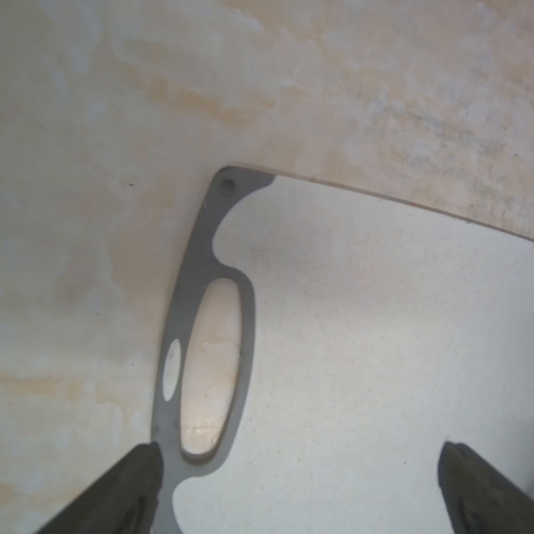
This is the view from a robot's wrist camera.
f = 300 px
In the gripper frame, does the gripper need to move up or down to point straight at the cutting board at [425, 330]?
down
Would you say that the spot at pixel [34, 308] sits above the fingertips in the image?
yes
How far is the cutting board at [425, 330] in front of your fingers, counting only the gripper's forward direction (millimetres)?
88 millimetres
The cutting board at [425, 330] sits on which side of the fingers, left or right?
right
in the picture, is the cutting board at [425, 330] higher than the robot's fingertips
yes
